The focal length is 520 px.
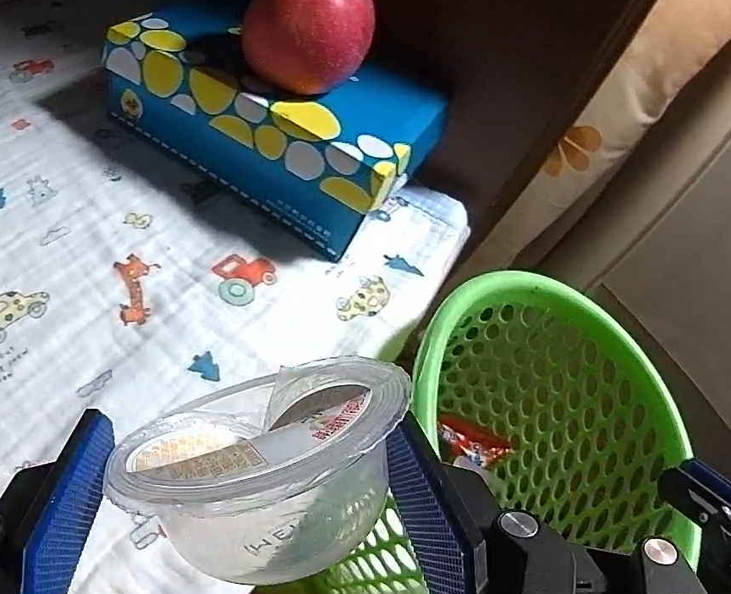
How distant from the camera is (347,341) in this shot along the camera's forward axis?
0.315m

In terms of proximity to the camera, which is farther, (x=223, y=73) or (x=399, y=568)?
(x=223, y=73)

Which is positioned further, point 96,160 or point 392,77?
point 392,77

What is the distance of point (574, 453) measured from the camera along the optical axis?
0.420 meters

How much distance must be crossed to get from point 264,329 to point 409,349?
98 millimetres

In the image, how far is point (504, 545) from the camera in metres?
0.076

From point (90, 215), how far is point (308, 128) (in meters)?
0.150

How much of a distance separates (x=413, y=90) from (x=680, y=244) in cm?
44.3

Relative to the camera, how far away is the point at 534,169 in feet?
1.460

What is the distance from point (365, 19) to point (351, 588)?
1.227 feet

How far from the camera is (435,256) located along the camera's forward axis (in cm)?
38.9

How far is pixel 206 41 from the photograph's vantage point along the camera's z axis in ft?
1.052

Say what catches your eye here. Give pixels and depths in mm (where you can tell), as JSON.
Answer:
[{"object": "red apple", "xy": [307, 28], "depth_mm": 270}, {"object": "clear plastic cup", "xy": [259, 485]}, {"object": "green perforated basket", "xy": [551, 400], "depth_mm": 426}, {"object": "blue tissue box", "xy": [288, 138], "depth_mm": 298}]

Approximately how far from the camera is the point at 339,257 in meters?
0.352

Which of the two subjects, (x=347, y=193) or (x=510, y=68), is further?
(x=510, y=68)

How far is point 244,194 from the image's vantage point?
35.2 cm

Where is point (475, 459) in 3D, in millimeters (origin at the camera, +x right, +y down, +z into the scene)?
(104, 144, 449)

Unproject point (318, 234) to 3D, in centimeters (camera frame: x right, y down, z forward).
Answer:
(-3.1, -4.1, 34.6)
